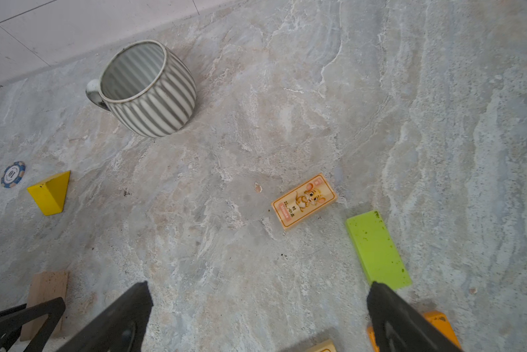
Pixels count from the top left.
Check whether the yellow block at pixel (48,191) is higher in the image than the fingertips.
yes
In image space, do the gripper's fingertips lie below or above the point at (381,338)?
above
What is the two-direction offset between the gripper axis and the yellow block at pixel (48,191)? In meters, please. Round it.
left 0.27, then down 0.07
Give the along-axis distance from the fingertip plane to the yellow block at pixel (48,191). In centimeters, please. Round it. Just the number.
19
